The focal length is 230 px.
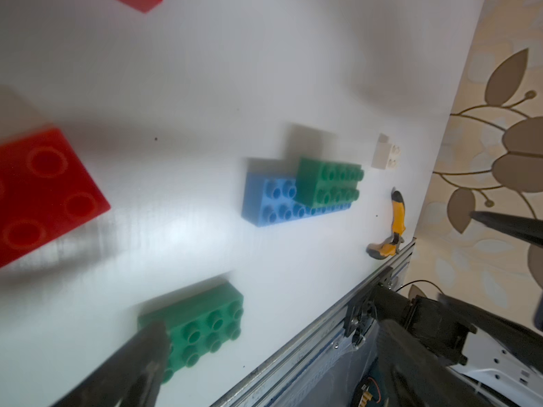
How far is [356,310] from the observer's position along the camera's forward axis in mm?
396

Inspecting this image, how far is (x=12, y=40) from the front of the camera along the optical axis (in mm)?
76

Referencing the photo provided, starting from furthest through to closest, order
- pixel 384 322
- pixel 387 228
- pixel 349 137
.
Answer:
pixel 387 228 → pixel 349 137 → pixel 384 322

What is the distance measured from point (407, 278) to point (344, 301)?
1.483 ft

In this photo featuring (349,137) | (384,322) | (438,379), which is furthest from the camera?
(349,137)

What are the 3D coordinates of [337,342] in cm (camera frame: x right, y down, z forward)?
(11.0, 21.7, 38.6)

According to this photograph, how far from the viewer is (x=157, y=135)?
0.376 ft

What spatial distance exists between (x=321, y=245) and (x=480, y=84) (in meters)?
0.600

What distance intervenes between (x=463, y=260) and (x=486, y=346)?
1.123 feet

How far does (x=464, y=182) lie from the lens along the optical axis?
1.908 ft

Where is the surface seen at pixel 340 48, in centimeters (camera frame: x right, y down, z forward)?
(5.8, -12.2, 19.2)

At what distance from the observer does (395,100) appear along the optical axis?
29.9 centimetres

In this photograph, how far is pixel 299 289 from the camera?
0.848 ft

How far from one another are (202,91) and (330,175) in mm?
95

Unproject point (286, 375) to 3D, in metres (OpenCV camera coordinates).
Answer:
(0.019, 0.201, 0.290)

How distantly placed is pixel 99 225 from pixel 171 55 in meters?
0.082

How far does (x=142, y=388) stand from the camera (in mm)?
82

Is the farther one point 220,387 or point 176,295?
point 220,387

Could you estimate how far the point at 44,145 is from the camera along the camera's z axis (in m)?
0.073

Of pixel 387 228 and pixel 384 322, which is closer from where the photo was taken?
pixel 384 322

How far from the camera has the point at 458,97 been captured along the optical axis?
1.860ft

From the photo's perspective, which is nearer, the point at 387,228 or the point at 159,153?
the point at 159,153

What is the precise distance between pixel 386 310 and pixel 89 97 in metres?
0.482
